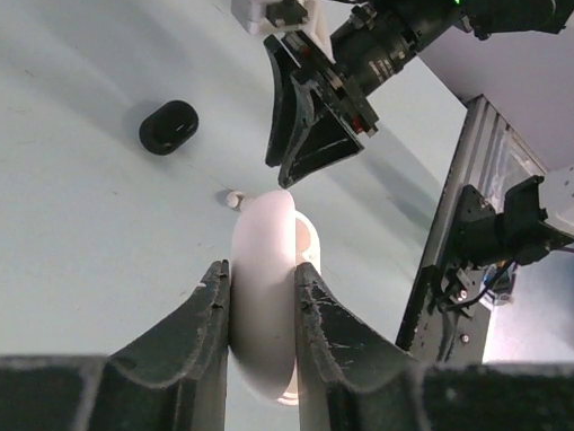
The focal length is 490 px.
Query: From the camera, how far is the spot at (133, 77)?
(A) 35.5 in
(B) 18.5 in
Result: B
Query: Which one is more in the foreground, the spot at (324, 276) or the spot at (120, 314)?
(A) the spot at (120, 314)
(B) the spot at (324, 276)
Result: A
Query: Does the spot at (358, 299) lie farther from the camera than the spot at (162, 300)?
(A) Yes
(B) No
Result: A
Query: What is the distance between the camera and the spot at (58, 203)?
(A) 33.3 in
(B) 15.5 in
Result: B
